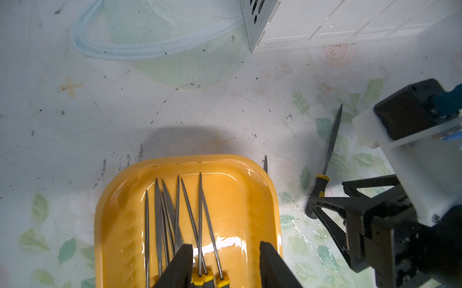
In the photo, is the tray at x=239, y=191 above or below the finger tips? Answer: In the photo, the tray at x=239, y=191 is above the finger tips.
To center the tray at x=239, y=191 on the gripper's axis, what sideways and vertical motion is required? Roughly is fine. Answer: Shift 19 millimeters right and 55 millimeters down.
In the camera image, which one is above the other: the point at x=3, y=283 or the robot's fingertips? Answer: The robot's fingertips appear above the point at x=3, y=283 in the camera image.
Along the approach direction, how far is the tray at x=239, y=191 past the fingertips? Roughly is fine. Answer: About 114 millimeters.
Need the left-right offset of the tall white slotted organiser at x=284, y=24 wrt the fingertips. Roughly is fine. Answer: Just about 71 millimeters right.
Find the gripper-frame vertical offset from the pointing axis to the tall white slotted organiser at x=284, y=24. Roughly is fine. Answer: Around 131 millimeters up, I think.
